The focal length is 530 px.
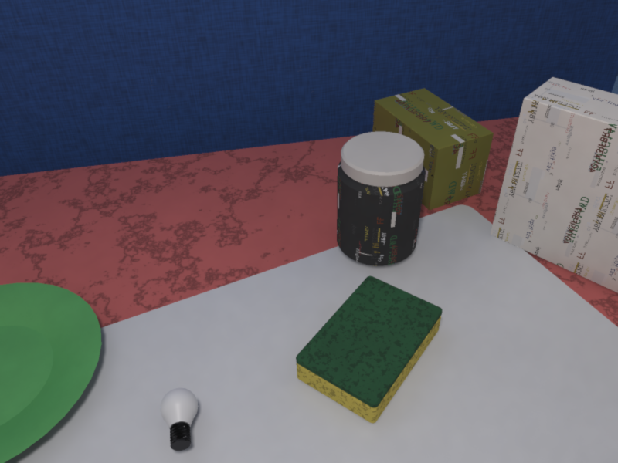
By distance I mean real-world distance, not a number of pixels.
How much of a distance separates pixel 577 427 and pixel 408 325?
5.38 inches

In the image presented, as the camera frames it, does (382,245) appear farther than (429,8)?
No

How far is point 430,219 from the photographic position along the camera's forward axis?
566 mm

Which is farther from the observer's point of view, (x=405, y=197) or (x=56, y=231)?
(x=56, y=231)

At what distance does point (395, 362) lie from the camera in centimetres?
39.5

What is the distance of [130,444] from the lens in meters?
0.38

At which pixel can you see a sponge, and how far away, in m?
(368, 347), 0.406 m

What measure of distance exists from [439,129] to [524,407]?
0.29 metres

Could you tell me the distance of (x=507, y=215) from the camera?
1.700ft

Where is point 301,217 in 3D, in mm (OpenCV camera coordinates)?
(-8, -15, 576)

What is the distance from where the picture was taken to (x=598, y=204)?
1.474 feet

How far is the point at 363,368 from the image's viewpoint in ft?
1.28

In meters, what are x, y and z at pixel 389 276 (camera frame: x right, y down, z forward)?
(0.076, 0.042, 0.502)

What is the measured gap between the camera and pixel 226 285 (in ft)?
1.64

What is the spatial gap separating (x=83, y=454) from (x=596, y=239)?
44.4 centimetres

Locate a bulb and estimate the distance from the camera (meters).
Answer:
[179,416], 0.371 meters

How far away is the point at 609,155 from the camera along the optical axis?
1.388 feet

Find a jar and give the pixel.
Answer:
[379, 197]

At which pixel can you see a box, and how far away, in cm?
(440,142), 54.0 cm

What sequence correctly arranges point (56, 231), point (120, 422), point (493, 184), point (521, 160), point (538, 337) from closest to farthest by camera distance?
point (120, 422)
point (538, 337)
point (521, 160)
point (56, 231)
point (493, 184)

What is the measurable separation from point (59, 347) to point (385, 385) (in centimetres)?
26.5
